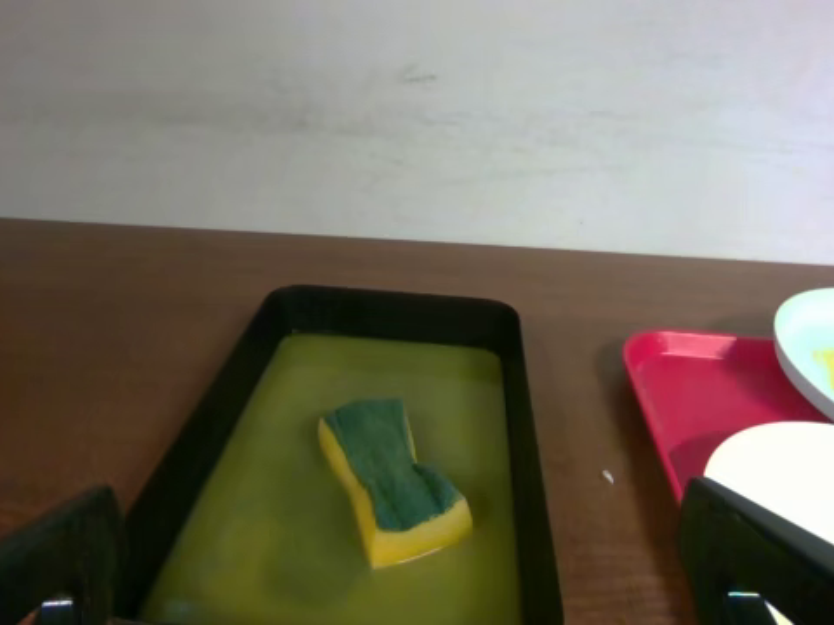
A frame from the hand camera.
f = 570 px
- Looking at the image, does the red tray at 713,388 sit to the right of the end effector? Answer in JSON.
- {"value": true}
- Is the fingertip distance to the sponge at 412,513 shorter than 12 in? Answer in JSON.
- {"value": true}
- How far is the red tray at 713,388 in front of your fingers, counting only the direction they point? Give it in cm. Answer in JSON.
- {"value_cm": 27.4}
